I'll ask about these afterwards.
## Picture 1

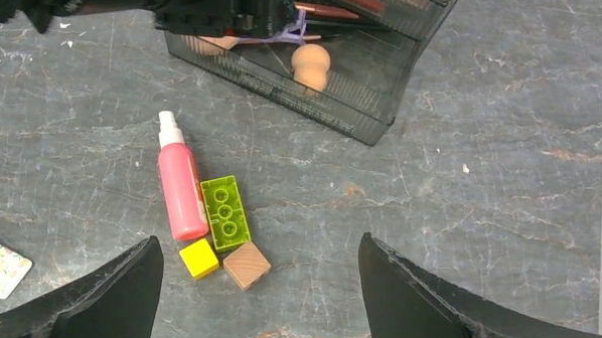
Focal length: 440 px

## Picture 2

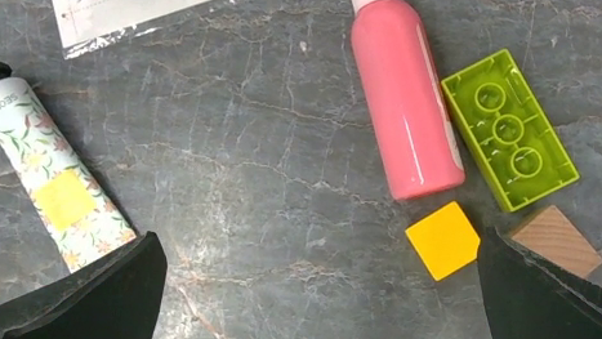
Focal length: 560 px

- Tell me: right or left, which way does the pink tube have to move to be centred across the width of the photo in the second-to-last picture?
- Right
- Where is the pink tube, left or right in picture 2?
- Right
